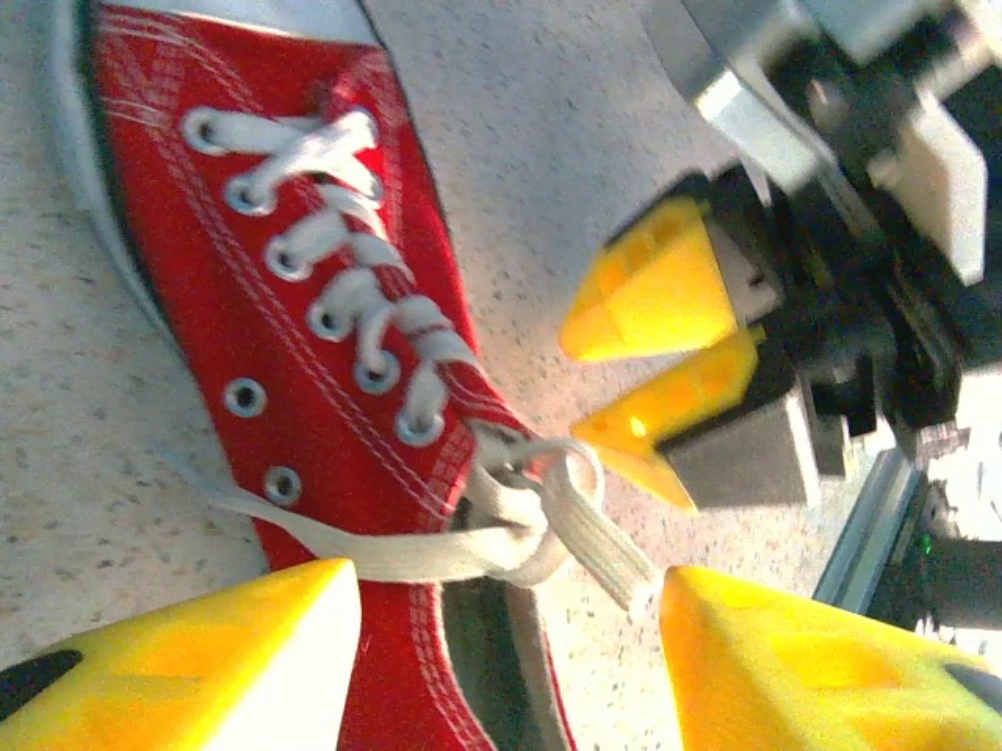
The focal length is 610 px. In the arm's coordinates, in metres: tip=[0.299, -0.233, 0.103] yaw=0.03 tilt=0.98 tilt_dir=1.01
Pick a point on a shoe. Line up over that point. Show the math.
Shoe: at (241, 149)
Spot straight below the gripper: (401, 589)
Gap right in the picture ~ -0.038 m
Gap up in the picture ~ 0.089 m
Picture right, in the arm's axes = (cos(yaw), sin(yaw)) = (cos(0.03), sin(0.03)) = (1.000, 0.030)
Picture up, in the arm's axes = (-sin(yaw), cos(yaw)) = (-0.030, 1.000)
Move = gap right * picture right + gap up * picture up = -0.038 * (1.000, 0.030) + 0.089 * (-0.030, 1.000) = (-0.041, 0.088) m
New position = tip + move = (0.299, -0.233) + (-0.041, 0.088) = (0.258, -0.145) m
Length of the move = sqrt((-0.041)**2 + 0.088**2) = 0.097 m
Already lined up (within 0.02 m)? 0.097 >= 0.02, so no
